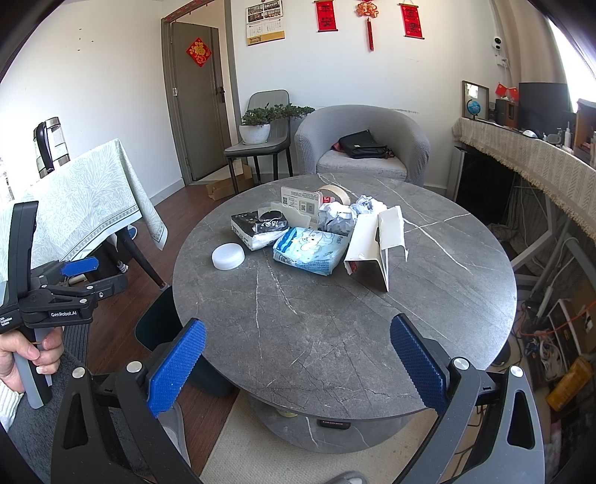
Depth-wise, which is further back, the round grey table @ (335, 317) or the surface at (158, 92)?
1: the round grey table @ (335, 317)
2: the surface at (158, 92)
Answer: 2
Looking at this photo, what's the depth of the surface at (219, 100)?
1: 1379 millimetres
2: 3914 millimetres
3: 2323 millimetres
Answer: 3
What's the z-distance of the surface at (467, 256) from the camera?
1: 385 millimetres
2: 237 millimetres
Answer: 2
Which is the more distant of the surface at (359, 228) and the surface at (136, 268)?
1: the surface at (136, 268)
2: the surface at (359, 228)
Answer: 1
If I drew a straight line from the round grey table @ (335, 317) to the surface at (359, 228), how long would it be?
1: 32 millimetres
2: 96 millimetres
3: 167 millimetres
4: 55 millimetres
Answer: 2
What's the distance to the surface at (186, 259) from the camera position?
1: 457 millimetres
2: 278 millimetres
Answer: 2
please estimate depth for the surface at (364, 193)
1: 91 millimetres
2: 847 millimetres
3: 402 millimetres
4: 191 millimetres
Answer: 3
